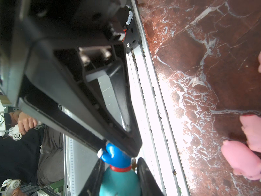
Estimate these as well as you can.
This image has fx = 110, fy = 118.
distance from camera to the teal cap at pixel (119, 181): 7.2 cm
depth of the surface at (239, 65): 18.8 cm
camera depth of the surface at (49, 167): 70.4 cm
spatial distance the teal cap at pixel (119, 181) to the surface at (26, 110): 7.6 cm
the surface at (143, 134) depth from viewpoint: 27.6 cm
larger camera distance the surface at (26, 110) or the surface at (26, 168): the surface at (26, 168)
